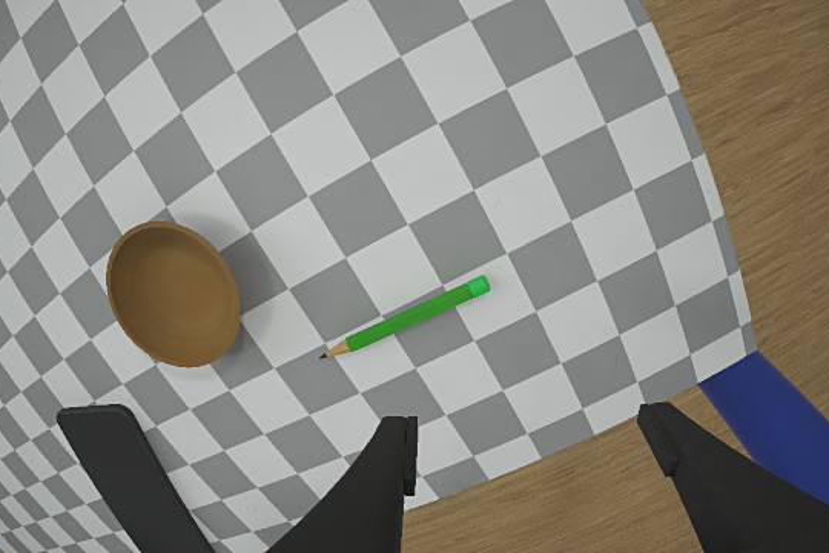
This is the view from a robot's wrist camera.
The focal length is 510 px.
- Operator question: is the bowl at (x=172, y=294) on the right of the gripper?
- No
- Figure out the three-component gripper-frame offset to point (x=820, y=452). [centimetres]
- 33.0 cm to the right, then 19.9 cm down, then 17.3 cm forward
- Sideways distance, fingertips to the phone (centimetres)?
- 24.4 cm to the left
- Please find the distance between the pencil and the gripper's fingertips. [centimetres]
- 13.7 cm
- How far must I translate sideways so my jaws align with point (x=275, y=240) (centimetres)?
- 10.6 cm to the left
